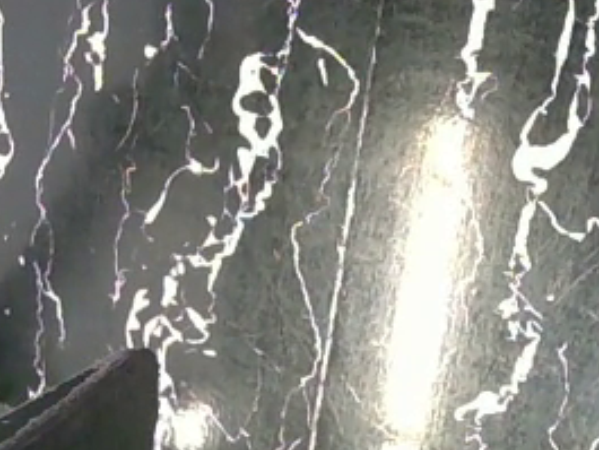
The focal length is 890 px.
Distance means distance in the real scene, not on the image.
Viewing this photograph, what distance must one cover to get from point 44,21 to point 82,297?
13.6 centimetres

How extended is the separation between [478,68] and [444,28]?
0.022 metres

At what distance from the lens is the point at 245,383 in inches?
16.20

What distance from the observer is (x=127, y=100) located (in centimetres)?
43.1

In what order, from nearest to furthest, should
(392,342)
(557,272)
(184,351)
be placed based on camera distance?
(557,272) → (392,342) → (184,351)

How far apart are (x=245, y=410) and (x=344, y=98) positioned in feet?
0.493

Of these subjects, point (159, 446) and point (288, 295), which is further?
point (159, 446)

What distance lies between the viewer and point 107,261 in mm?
446

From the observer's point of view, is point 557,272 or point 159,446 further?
point 159,446

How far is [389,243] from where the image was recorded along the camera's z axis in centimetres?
36.9

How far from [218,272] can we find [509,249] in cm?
13.9

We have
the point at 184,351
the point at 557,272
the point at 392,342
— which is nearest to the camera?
the point at 557,272

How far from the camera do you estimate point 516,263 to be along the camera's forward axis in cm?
34.2

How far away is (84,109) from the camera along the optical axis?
44.4 cm

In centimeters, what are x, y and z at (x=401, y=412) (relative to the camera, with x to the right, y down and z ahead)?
(4.4, 8.0, 37.3)

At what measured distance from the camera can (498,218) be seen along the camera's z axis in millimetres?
345

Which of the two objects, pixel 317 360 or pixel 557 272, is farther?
pixel 317 360

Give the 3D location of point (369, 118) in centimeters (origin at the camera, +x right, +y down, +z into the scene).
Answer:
(3.0, -4.4, 36.9)

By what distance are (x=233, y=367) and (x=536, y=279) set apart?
0.494 ft

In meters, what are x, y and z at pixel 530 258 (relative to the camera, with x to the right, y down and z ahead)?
(0.090, 0.013, 0.340)

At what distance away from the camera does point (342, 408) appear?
38.7 cm

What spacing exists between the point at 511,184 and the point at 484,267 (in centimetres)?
3.5

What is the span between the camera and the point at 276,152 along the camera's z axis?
1.287ft
